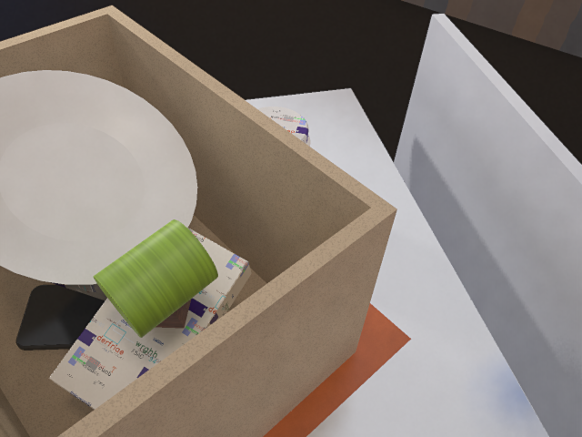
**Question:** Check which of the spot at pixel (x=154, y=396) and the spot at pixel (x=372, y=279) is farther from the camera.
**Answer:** spot at pixel (x=372, y=279)

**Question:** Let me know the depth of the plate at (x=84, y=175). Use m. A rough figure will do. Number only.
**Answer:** 0.47

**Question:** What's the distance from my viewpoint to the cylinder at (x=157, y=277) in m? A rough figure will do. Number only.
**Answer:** 0.36

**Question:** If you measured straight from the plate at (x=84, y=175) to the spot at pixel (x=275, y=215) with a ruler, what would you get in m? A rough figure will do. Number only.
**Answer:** 0.18

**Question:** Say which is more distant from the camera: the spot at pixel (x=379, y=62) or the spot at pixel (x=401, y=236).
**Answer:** spot at pixel (x=379, y=62)

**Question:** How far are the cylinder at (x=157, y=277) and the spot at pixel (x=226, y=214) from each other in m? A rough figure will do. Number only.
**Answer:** 0.24

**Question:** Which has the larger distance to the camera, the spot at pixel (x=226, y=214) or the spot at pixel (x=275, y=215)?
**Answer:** spot at pixel (x=226, y=214)

